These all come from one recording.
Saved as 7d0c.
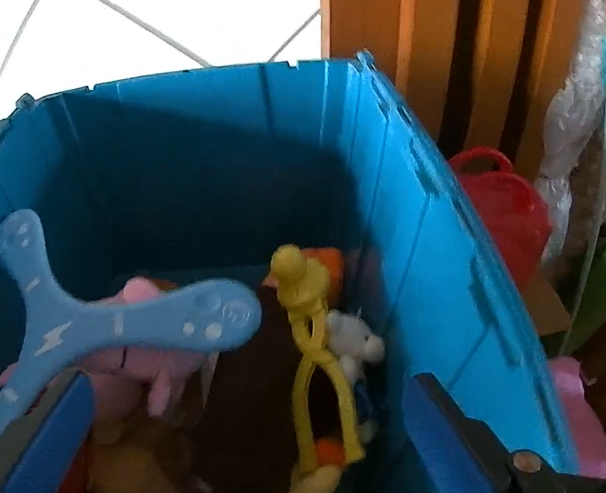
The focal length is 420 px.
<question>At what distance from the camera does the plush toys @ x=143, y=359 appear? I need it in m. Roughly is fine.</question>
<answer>0.27 m</answer>
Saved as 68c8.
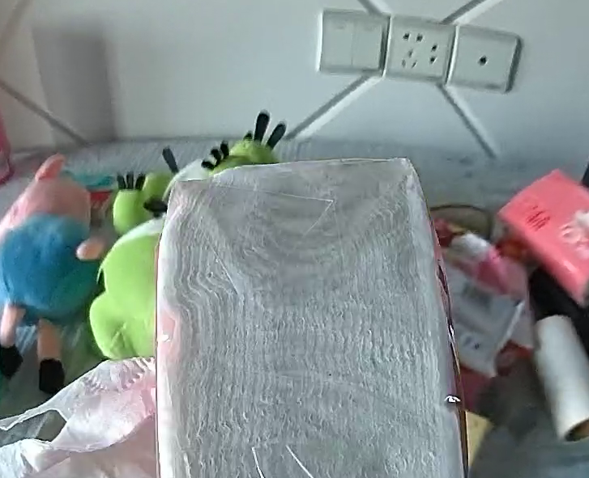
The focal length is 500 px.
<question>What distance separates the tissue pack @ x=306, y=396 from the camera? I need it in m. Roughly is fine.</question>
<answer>0.08 m</answer>
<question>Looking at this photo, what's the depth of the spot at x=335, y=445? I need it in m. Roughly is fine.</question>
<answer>0.07 m</answer>
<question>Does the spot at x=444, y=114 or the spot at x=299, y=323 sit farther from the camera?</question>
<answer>the spot at x=444, y=114</answer>
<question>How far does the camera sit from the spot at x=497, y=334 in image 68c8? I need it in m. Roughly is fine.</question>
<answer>0.34 m</answer>
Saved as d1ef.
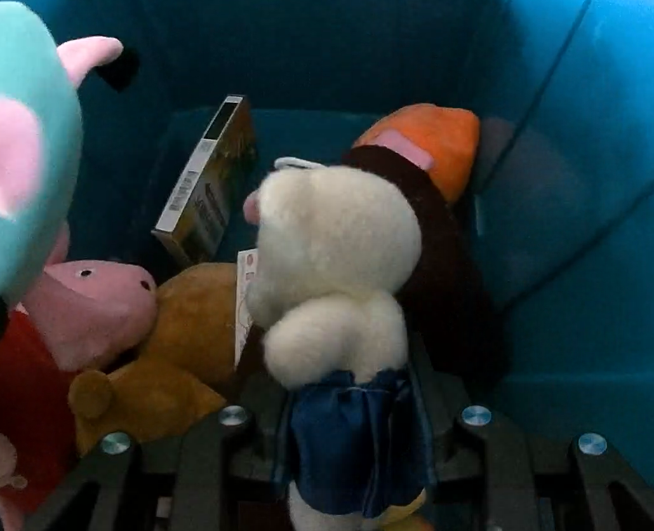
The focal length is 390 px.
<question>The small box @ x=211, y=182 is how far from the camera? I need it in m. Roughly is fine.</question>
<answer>0.30 m</answer>
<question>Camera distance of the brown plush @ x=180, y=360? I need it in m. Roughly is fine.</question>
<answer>0.21 m</answer>
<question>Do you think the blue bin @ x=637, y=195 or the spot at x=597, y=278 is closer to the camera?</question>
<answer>the blue bin @ x=637, y=195</answer>
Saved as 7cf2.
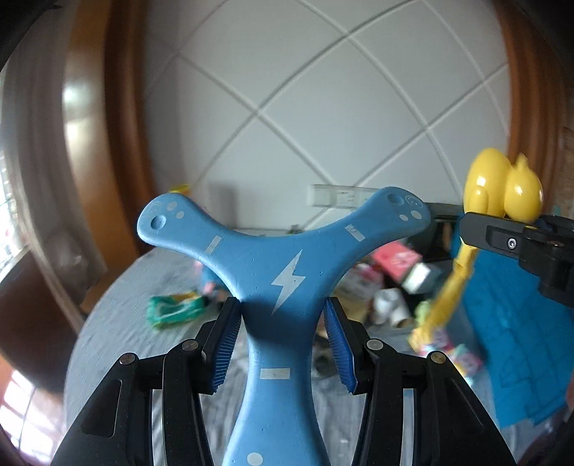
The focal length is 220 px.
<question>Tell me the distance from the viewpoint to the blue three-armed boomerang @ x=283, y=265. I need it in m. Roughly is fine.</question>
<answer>0.12 m</answer>
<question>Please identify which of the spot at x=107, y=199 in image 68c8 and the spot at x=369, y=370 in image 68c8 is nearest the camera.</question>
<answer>the spot at x=369, y=370 in image 68c8</answer>
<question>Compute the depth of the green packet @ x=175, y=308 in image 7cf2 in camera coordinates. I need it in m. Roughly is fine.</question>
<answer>0.48 m</answer>
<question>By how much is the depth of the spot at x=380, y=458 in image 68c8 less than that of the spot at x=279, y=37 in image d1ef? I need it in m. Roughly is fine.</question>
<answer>0.25 m</answer>
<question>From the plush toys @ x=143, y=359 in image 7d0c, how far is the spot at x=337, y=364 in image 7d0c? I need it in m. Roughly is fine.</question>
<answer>0.15 m</answer>
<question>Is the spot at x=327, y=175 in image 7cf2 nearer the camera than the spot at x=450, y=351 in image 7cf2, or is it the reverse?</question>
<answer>the spot at x=450, y=351 in image 7cf2</answer>
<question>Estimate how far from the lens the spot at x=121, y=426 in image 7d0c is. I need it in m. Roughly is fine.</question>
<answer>0.28 m</answer>
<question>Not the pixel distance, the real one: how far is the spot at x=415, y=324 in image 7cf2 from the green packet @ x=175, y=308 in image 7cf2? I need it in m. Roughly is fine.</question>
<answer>0.59 m</answer>
